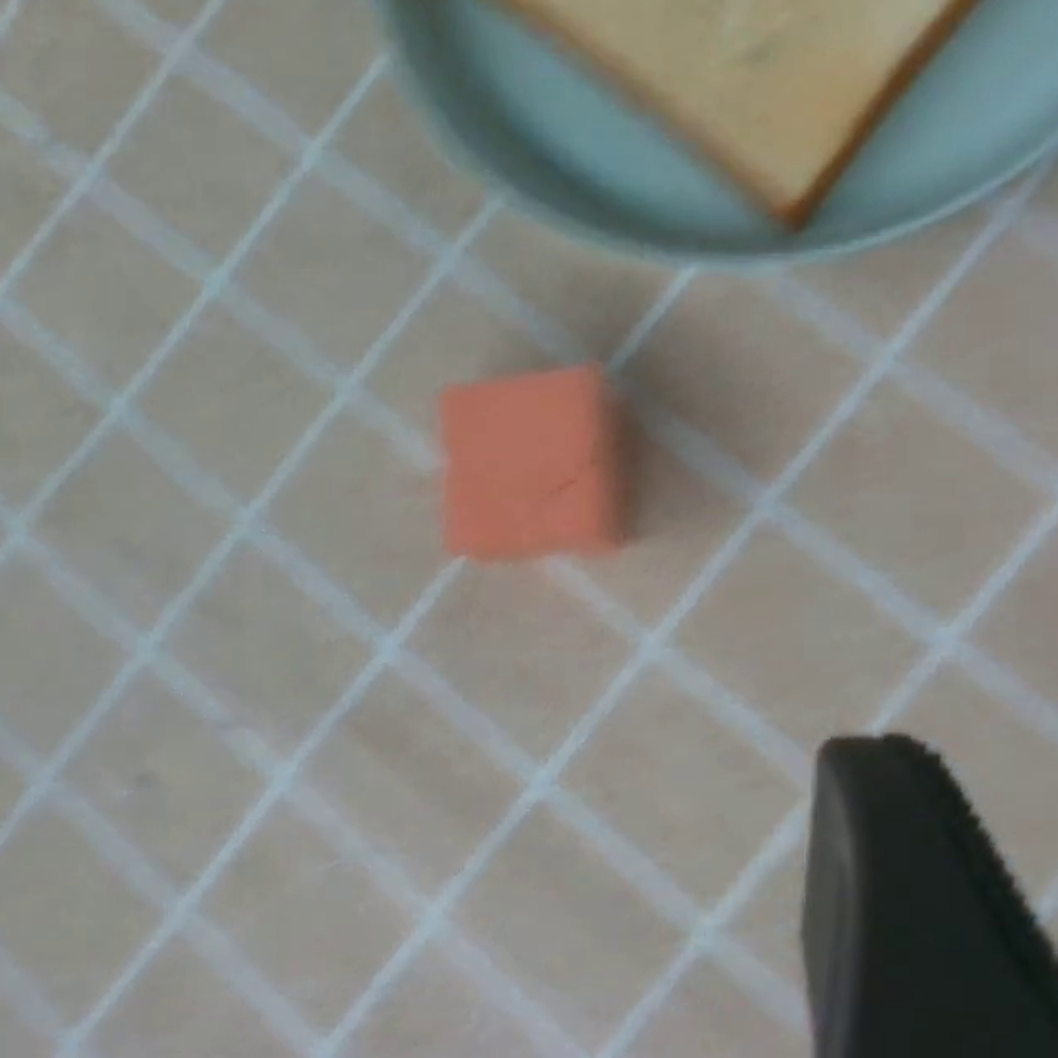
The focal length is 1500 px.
If the picture stays fixed, which way must the frame move to put the brown crust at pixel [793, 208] in the centre, left or right? -> right
If the robot pushed the orange cube at pixel [533, 499] sideways toward the brown crust, would it push to the left or right, as seen by the camera? -> right
Sweeping a ruler's edge bottom-to-top across the picture, which object does it meet first, the orange cube at pixel [533, 499] or the brown crust? -> the orange cube
To drag a selection box from the center of the brown crust to the center of the orange cube at pixel [533, 499] in top-origin pixel coordinates, would the y displacement be negative or positive? -> positive
